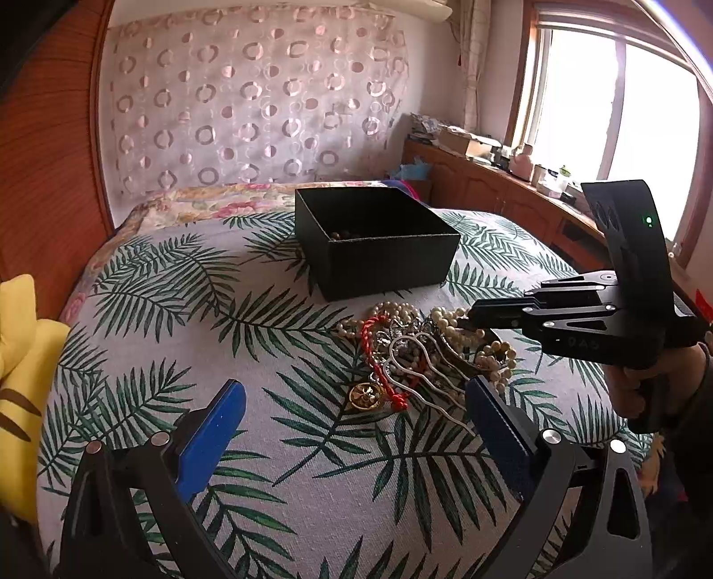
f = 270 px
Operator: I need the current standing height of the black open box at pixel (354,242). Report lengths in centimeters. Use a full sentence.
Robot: The black open box at pixel (354,242) rises 5.6cm from the bed.
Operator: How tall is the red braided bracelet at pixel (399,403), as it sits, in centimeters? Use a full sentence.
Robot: As it sits, the red braided bracelet at pixel (399,403) is 1.9cm tall.
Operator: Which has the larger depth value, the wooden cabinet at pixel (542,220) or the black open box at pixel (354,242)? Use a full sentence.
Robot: Comparing the wooden cabinet at pixel (542,220) with the black open box at pixel (354,242), the object at greater depth is the wooden cabinet.
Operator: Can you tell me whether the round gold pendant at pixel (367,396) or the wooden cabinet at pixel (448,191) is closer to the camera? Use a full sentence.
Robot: Weighing the round gold pendant at pixel (367,396) against the wooden cabinet at pixel (448,191) for camera distance, the nearer is the round gold pendant.
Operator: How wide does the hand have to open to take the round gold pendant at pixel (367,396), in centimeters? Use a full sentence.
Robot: The width of the round gold pendant at pixel (367,396) is 2.2cm.
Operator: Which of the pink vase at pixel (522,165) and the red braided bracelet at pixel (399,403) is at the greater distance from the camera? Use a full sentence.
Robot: Measured from the camera, the farther of the pink vase at pixel (522,165) and the red braided bracelet at pixel (399,403) is the pink vase.
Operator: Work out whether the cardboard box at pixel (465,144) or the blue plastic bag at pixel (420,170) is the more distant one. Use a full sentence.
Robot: When the cardboard box at pixel (465,144) and the blue plastic bag at pixel (420,170) are compared by camera distance, the farther is the blue plastic bag.
